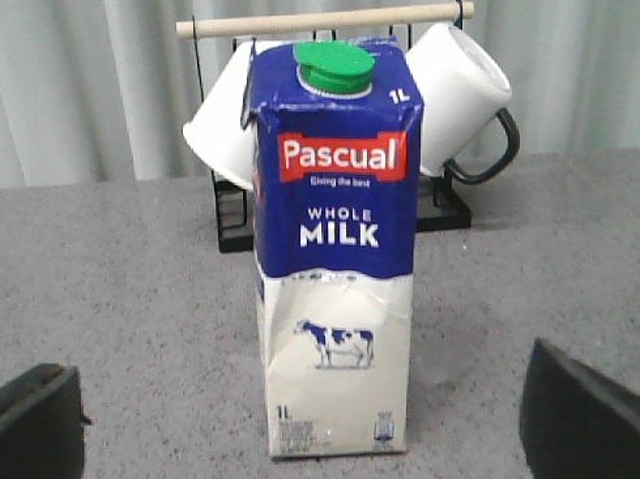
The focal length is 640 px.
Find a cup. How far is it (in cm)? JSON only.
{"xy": [214, 133], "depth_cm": 47.9}
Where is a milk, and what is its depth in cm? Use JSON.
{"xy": [336, 155], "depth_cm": 26.8}
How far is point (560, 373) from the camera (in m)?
0.09
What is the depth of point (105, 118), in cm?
69.0
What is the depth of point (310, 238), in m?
0.28
